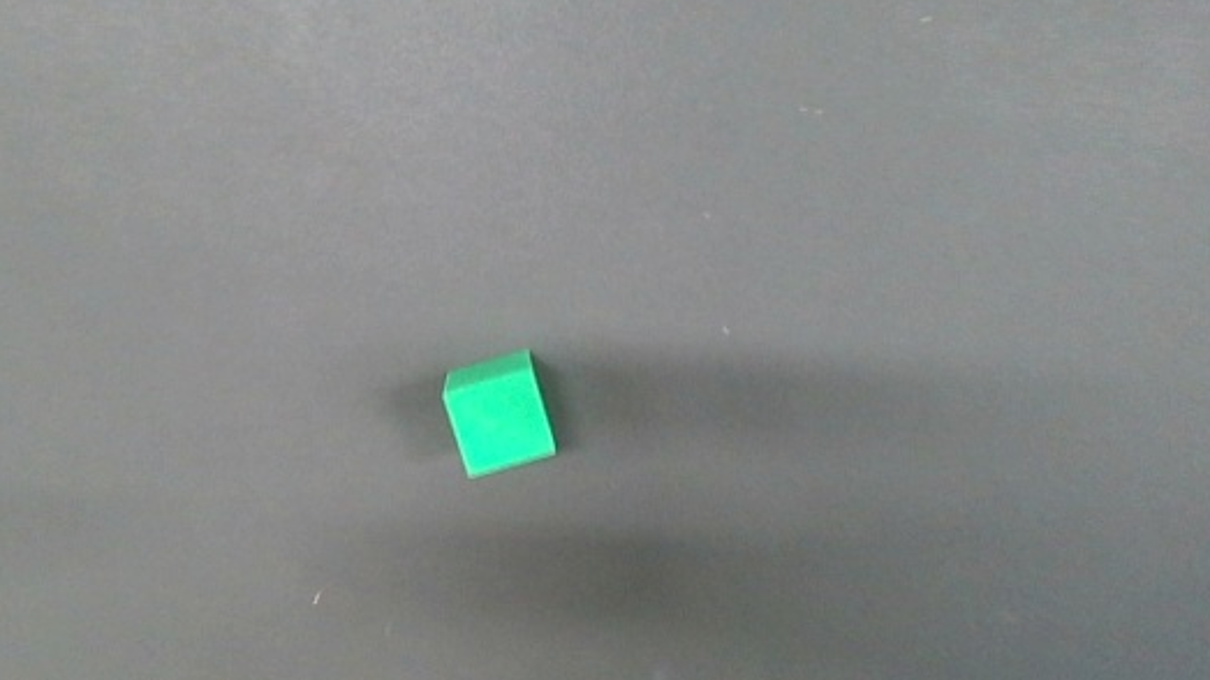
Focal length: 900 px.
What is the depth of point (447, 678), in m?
0.40
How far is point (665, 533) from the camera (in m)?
0.38
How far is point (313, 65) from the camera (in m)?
0.34
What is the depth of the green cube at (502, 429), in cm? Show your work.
Actual size ≈ 4.1 cm
Edge pixels: (483, 364), (513, 466)
Apparent size = sqrt((513 - 483)^2 + (466 - 364)^2) = 106 px
Depth = focal length * actual size / apparent size = 900 * 4.1 / 106 = 34.8 cm
